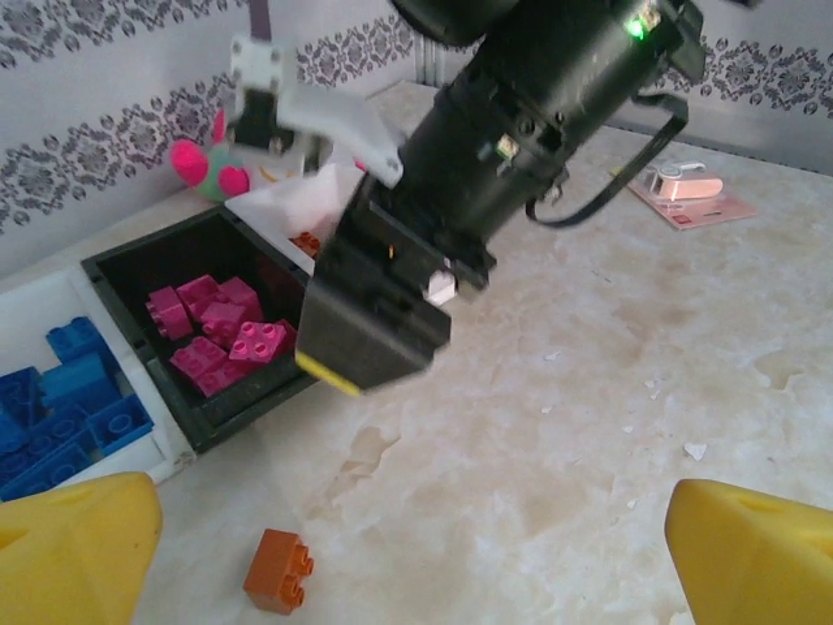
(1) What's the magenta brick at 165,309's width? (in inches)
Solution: 1 in.
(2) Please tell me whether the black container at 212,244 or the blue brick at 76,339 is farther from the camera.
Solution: The black container.
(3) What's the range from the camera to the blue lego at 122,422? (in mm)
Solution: 321 mm.
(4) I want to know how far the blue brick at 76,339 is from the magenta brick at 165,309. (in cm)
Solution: 7 cm.
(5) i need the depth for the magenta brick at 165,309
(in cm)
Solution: 41 cm.
